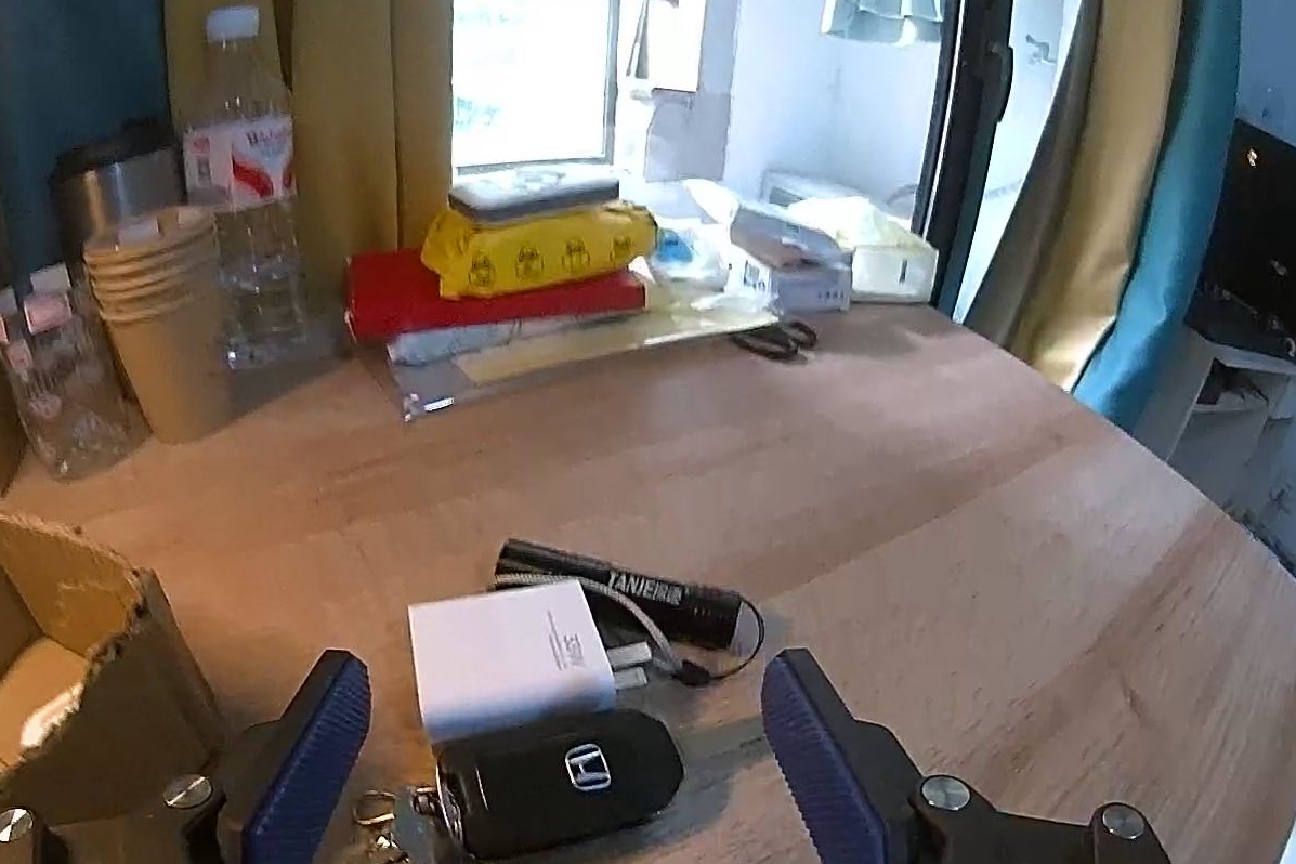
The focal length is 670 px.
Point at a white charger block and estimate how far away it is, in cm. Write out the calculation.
Location: (499, 657)
Endpoints: (415, 678), (599, 636)
Size in the image = sqrt((599 - 415)^2 + (678 - 636)^2) = 189 px
Real size ≈ 5.5 cm
Distance from the camera = focal length * real size / size in the image = 670 * 5.5 / 189 = 19.5 cm
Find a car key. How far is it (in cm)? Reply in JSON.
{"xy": [560, 780], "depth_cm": 16.5}
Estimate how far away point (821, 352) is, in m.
0.406
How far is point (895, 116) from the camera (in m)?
1.887
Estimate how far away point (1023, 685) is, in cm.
19.9
